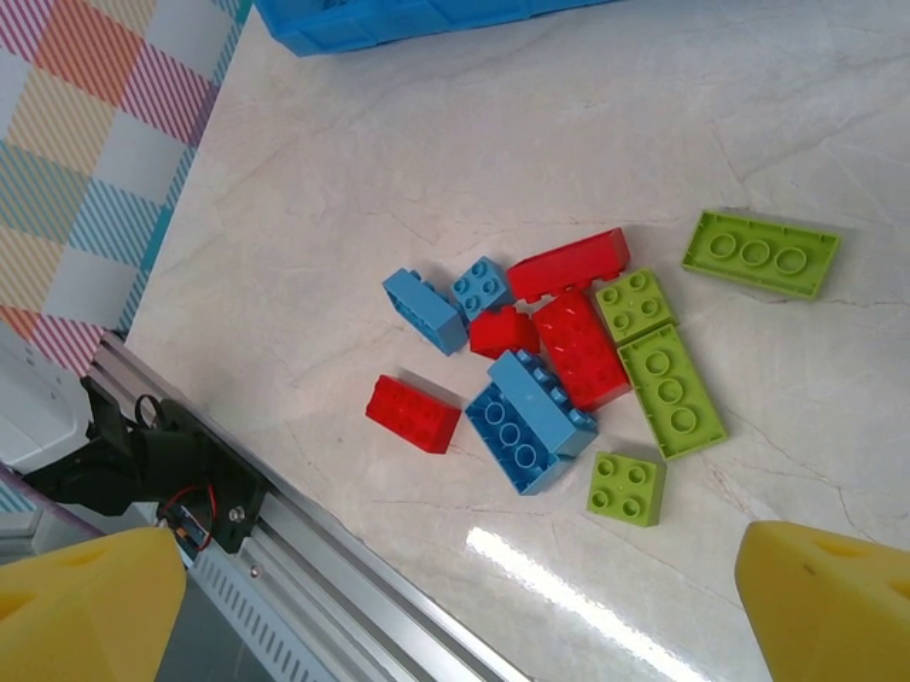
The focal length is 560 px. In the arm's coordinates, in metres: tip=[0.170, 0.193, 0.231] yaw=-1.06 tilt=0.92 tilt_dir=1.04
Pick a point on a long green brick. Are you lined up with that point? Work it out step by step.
Long green brick: at (785, 259)
Spot straight below the gripper: (711, 525)
Error right in the picture: about 0.053 m
Error up in the picture: about 0.121 m
Picture right, in the arm's axes = (cos(yaw), sin(yaw)) = (cos(-1.06), sin(-1.06)) = (0.489, -0.872)
Picture up, in the arm's axes = (-sin(yaw), cos(yaw)) = (0.872, 0.489)
Move = error right * picture right + error up * picture up = 0.053 * (0.489, -0.872) + 0.121 * (0.872, 0.489) = (0.131, 0.013) m
New position = tip + move = (0.170, 0.193) + (0.131, 0.013) = (0.301, 0.206) m
Distance to move = sqrt(0.131^2 + 0.013^2) = 0.132 m
Lined up (within 0.02 m)? 0.132 >= 0.02, so no
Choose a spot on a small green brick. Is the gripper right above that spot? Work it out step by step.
Small green brick: at (627, 486)
Spot straight below the gripper: (711, 525)
Error right in the picture: about -0.033 m
Error up in the picture: about 0.019 m
Picture right, in the arm's axes = (cos(yaw), sin(yaw)) = (cos(-1.06), sin(-1.06)) = (0.489, -0.872)
Picture up, in the arm's axes = (-sin(yaw), cos(yaw)) = (0.872, 0.489)
Move = error right * picture right + error up * picture up = -0.033 * (0.489, -0.872) + 0.019 * (0.872, 0.489) = (0.000, 0.038) m
New position = tip + move = (0.170, 0.193) + (0.000, 0.038) = (0.170, 0.231) m
Distance to move = sqrt(0.000^2 + 0.038^2) = 0.038 m
Lined up (within 0.02 m)? 0.038 >= 0.02, so no
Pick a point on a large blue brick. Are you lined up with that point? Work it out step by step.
Large blue brick: at (566, 429)
Spot straight below the gripper: (711, 525)
Error right in the picture: about -0.058 m
Error up in the picture: about 0.048 m
Picture right, in the arm's axes = (cos(yaw), sin(yaw)) = (cos(-1.06), sin(-1.06)) = (0.489, -0.872)
Picture up, in the arm's axes = (-sin(yaw), cos(yaw)) = (0.872, 0.489)
Move = error right * picture right + error up * picture up = -0.058 * (0.489, -0.872) + 0.048 * (0.872, 0.489) = (0.013, 0.074) m
New position = tip + move = (0.170, 0.193) + (0.013, 0.074) = (0.183, 0.267) m
Distance to move = sqrt(0.013^2 + 0.074^2) = 0.075 m
Lined up (within 0.02 m)? 0.075 >= 0.02, so no
